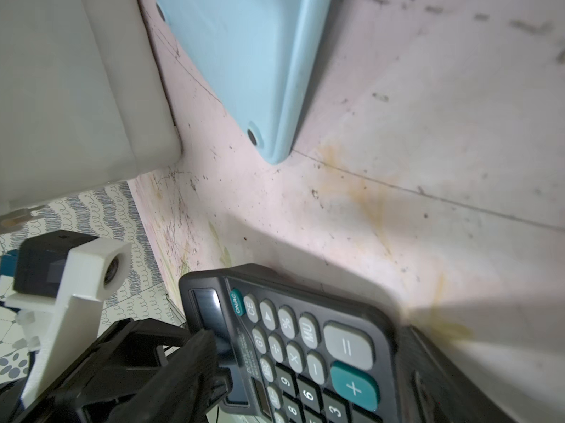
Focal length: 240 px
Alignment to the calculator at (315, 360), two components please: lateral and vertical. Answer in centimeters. Right: 1 cm / down: 3 cm.
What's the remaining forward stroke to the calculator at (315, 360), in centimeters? 1 cm.
